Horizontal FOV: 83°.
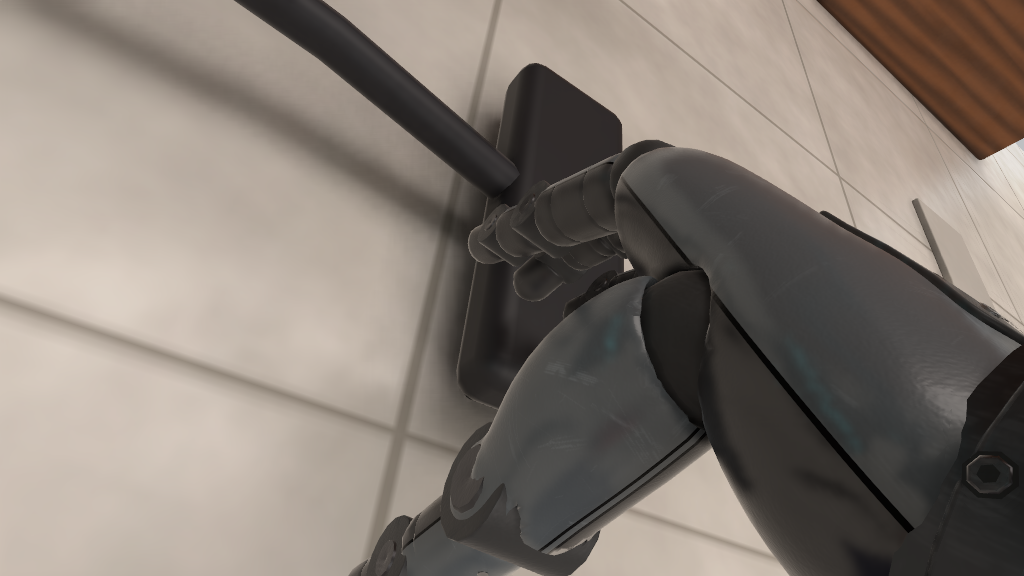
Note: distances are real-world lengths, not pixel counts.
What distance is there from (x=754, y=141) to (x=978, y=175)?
106.6 centimetres

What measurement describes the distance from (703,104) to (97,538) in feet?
1.923

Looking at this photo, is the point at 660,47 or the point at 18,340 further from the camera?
the point at 660,47

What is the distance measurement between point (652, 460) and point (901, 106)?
1.382 m

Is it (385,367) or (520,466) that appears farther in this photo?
(385,367)

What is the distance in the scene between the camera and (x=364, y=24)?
0.349 metres

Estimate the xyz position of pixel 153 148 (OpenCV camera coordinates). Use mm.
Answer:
(-147, -57, 240)

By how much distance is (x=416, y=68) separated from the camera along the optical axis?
358 mm

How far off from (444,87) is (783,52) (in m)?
0.689

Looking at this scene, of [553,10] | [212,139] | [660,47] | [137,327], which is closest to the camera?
[137,327]

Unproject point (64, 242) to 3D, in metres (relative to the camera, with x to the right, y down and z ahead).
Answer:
(-0.157, -0.016, 0.206)

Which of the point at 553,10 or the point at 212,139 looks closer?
the point at 212,139

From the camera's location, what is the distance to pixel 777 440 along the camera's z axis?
0.064 m

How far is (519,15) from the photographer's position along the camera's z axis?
1.508 ft

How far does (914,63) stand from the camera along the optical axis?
48.50 inches

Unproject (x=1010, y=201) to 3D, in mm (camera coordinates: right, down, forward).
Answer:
(1212, -210, 1420)

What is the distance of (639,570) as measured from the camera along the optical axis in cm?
28.5

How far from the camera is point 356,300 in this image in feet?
0.860

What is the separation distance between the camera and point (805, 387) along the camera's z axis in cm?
6.3

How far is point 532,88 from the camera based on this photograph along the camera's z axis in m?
0.337

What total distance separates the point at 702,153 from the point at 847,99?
1.008 m

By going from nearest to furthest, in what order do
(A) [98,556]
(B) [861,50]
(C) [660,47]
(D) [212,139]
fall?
(A) [98,556], (D) [212,139], (C) [660,47], (B) [861,50]

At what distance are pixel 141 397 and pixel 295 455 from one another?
2.17 inches
